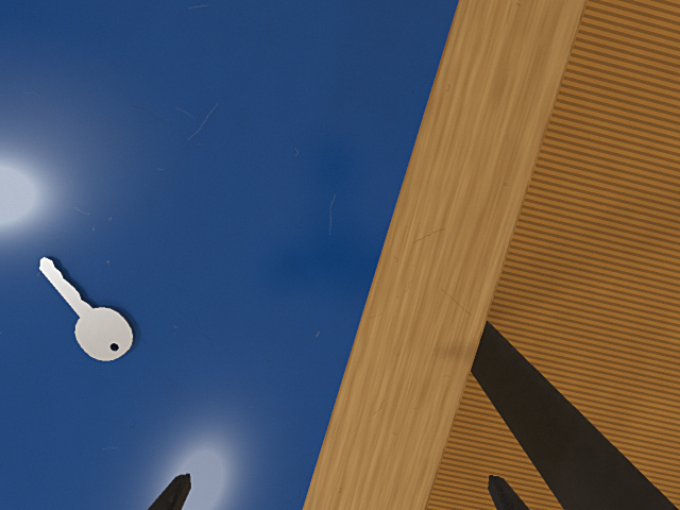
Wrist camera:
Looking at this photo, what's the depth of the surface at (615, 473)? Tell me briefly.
0.430 m.
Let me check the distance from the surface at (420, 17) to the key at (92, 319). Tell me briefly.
0.195 m or so.
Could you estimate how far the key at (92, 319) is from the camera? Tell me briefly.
Somewhere near 0.195 m.
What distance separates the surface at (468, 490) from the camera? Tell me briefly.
Estimated at 1.099 m.
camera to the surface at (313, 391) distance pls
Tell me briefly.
0.208 m, roughly.
